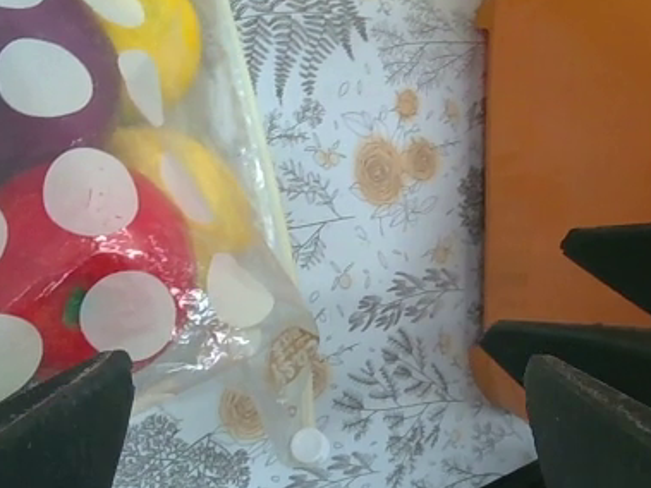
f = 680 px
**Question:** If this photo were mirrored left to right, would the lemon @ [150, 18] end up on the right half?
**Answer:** yes

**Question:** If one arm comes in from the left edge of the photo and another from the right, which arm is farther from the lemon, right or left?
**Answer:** right

